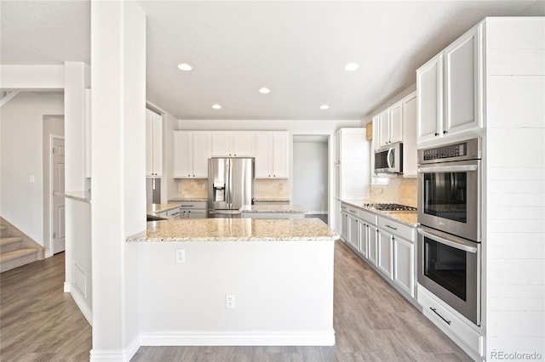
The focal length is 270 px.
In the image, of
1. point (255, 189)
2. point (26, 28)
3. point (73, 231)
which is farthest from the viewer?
point (255, 189)

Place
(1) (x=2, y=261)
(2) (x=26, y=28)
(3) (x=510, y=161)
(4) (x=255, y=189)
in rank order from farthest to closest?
(4) (x=255, y=189) → (1) (x=2, y=261) → (2) (x=26, y=28) → (3) (x=510, y=161)

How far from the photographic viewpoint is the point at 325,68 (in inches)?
126

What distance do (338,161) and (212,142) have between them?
8.78 feet

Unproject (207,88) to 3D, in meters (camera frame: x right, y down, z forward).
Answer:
(-0.95, -1.35, 3.94)

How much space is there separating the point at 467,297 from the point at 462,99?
146cm

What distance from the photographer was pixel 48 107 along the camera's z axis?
4398mm

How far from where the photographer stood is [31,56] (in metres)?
3.02

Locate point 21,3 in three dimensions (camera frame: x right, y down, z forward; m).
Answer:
(-1.92, -1.36, 2.07)

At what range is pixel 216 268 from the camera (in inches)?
83.8

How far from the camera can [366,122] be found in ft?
18.4

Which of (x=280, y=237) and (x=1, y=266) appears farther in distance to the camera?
(x=1, y=266)

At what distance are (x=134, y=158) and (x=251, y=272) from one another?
125 centimetres

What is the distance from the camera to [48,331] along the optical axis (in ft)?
7.73

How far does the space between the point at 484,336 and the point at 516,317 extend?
244 mm

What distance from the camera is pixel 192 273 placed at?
7.01ft

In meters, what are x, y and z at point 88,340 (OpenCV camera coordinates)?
(-1.52, 1.32, 2.24)

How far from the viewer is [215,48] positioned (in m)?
2.70

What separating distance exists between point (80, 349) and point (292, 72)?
11.2 ft

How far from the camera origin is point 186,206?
550 centimetres

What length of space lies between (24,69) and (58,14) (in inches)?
66.9

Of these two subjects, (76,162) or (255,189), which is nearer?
(76,162)

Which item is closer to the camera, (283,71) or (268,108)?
(283,71)
